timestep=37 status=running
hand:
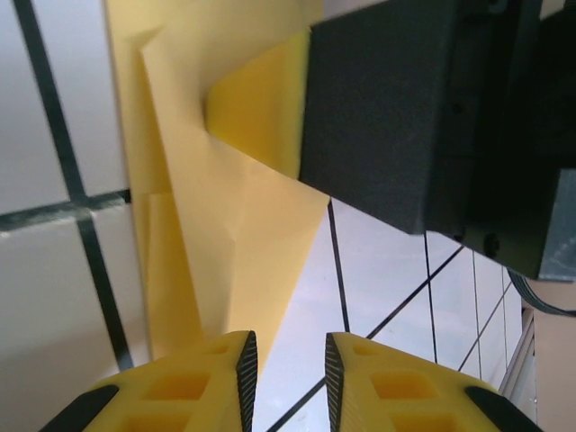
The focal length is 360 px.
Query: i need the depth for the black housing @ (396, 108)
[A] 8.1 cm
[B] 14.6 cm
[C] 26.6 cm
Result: A
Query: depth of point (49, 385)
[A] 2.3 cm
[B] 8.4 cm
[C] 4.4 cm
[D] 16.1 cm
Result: B
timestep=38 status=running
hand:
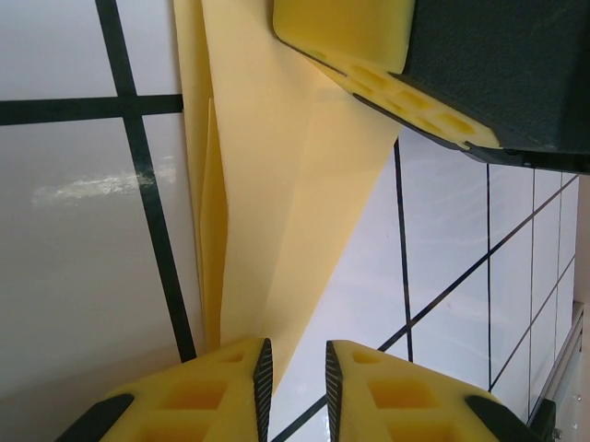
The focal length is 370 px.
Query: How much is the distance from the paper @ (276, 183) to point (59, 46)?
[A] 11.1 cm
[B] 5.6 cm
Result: B
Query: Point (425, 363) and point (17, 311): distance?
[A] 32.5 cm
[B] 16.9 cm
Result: B
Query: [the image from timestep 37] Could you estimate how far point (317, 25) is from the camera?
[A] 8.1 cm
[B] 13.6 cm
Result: A
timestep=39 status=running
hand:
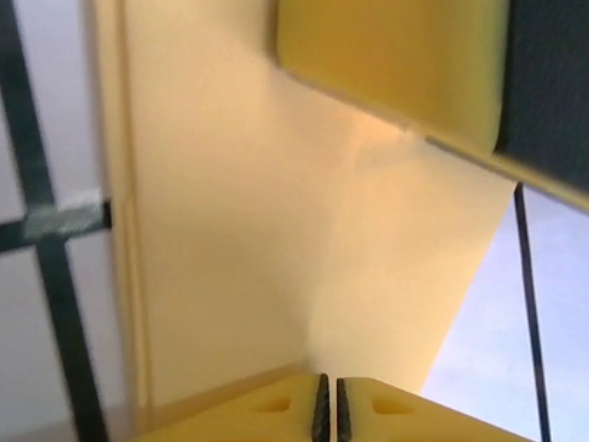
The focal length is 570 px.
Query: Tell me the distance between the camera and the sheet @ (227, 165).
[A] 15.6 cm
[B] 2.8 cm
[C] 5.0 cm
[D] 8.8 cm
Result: D
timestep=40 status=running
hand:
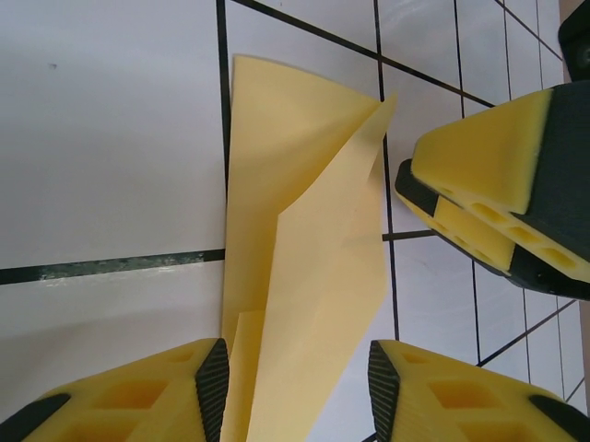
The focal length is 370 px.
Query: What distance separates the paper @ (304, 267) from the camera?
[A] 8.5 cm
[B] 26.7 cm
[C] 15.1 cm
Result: C
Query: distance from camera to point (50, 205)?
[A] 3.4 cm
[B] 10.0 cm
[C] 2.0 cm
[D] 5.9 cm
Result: B
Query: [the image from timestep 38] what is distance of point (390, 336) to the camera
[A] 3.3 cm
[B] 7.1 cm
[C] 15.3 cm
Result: C
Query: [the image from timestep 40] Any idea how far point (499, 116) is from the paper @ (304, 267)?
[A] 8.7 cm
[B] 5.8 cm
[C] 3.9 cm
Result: A
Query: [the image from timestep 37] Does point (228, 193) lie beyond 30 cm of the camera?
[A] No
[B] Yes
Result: A
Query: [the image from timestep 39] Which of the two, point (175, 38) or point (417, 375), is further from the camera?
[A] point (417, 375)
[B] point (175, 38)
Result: A
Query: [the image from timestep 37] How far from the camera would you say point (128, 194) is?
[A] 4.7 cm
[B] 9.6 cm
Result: B
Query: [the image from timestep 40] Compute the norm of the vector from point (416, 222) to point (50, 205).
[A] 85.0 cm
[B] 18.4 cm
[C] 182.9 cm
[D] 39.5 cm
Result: B
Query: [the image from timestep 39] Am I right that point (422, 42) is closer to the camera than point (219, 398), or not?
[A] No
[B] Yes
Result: B
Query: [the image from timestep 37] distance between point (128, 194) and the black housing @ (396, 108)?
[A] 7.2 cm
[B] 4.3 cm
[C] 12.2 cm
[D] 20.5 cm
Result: A
